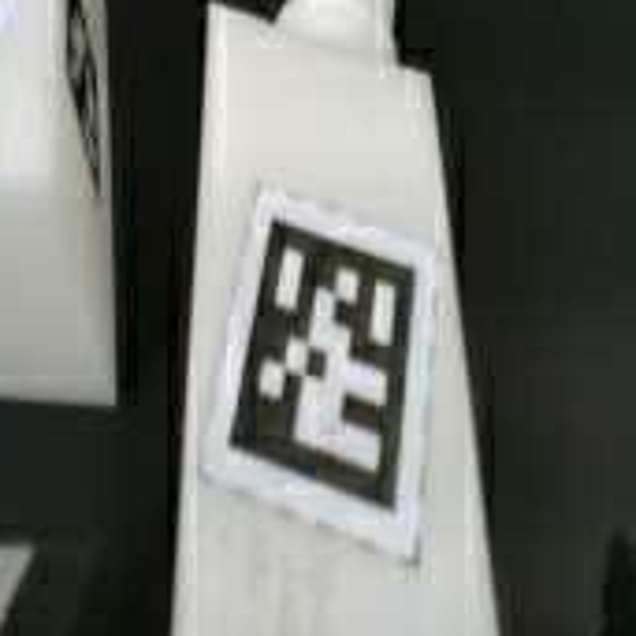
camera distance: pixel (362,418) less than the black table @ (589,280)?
yes

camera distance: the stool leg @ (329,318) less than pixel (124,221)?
yes

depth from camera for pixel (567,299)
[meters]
Pixel (567,299) is at a depth of 0.120 m.

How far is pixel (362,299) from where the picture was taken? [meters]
The distance from the camera to pixel (362,299) is 0.076 m.

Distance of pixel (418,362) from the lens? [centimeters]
The estimated depth of pixel (418,362) from the camera is 7.3 cm.

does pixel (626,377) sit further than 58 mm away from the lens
yes

